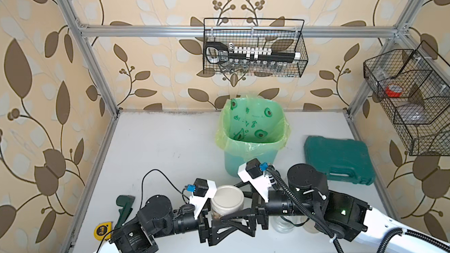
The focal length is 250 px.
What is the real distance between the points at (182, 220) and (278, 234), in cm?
42.8
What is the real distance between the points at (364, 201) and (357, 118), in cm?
88.1
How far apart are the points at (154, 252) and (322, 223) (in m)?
0.365
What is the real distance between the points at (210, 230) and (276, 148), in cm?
34.4
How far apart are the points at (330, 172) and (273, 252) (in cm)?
37.9
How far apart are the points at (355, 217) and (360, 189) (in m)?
0.562
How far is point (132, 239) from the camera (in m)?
0.541
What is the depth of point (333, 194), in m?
0.526
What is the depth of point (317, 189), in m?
0.456
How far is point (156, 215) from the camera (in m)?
0.509
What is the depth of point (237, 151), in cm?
79.5
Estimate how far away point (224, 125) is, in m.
0.827
